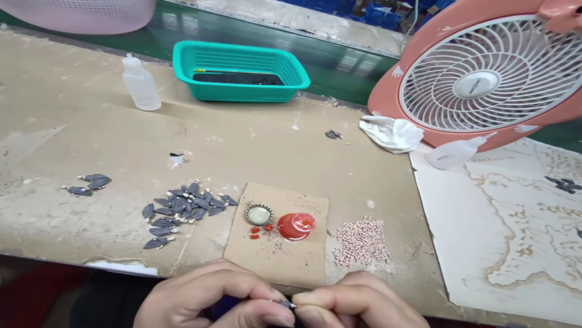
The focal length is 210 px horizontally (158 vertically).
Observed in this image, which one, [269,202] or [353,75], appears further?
[353,75]

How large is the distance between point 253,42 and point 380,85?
381 mm

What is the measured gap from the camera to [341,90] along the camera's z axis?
19.24 inches

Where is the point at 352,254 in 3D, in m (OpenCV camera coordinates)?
(0.068, 0.134, 0.241)

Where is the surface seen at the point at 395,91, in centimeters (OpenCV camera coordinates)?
(17.7, -16.5, 39.6)

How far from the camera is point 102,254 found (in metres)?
0.166

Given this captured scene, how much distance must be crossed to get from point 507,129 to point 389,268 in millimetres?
313

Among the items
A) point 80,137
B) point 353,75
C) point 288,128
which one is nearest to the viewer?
point 80,137

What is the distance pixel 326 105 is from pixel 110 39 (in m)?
0.499

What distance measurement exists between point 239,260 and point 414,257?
0.685ft

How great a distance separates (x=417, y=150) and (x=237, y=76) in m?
0.374

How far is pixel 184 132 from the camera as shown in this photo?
28.9 cm

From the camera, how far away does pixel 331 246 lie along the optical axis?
0.786 ft

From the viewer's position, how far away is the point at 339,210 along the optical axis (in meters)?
0.278

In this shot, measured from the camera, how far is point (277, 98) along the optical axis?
0.379 metres

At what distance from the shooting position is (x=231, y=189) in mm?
251

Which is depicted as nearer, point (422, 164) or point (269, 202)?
point (269, 202)

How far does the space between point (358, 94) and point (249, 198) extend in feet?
1.354

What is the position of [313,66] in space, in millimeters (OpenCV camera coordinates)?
(53, -320, 546)

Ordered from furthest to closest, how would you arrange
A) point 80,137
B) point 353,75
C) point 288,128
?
point 353,75 → point 288,128 → point 80,137

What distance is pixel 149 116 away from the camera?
0.289 m

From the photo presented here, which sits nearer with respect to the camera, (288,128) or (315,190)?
(315,190)

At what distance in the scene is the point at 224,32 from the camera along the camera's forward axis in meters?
0.561
